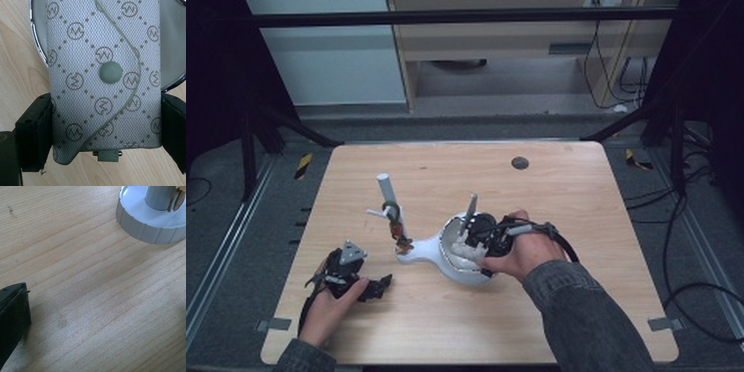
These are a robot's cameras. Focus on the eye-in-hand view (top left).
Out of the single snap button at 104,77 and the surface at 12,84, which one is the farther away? the surface at 12,84
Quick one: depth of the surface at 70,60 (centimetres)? 8.2 cm
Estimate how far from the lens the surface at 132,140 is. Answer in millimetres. 85 mm
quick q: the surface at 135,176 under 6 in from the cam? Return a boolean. false
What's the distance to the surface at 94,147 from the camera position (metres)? 0.084 m
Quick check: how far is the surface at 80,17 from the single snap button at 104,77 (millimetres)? 31 mm
